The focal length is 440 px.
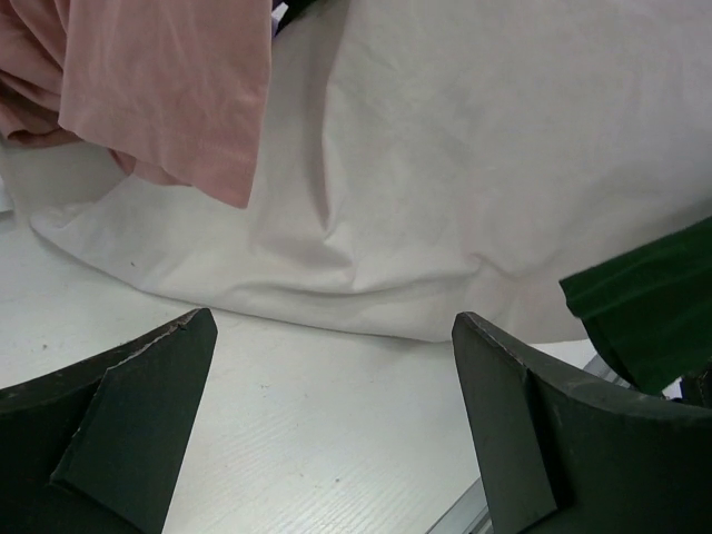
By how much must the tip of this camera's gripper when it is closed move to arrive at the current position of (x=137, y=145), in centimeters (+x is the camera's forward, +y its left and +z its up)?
(7.3, 10.2, 8.1)

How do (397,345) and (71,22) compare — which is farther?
(397,345)

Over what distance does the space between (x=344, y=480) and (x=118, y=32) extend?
12.12 inches

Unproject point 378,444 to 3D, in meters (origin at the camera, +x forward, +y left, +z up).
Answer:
(0.349, -0.025, -0.139)

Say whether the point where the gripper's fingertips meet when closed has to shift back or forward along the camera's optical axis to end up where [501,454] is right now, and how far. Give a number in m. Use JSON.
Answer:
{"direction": "back", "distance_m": 0.046}

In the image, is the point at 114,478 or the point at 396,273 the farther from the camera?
the point at 396,273

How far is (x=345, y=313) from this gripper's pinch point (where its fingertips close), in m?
0.24

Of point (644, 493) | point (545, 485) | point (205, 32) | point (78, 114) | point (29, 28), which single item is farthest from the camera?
point (29, 28)

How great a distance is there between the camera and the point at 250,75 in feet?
0.62

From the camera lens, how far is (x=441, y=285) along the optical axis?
1.324ft

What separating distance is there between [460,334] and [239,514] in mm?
223

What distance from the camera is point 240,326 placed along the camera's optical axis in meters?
0.35

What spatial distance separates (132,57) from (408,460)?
0.33m

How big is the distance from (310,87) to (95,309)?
0.750ft

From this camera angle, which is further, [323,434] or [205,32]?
[323,434]

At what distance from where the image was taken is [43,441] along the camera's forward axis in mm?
69

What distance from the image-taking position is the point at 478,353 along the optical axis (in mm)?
121

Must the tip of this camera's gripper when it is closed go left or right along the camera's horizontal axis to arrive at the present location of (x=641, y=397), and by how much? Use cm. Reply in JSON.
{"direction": "right", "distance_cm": 5.7}

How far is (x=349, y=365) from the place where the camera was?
14.71 inches

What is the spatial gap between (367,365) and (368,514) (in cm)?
11.5

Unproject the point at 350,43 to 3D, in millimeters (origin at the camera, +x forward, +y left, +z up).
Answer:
(317, -2, 166)

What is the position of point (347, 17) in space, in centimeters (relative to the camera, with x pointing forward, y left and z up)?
(30.5, 0.0, 17.9)

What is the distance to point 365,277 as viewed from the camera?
0.39 metres

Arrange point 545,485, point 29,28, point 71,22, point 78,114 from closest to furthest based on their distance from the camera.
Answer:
point 545,485, point 71,22, point 78,114, point 29,28

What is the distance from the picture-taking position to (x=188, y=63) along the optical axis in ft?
0.61

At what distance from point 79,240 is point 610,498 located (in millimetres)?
359

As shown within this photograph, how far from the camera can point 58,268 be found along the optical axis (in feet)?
1.01
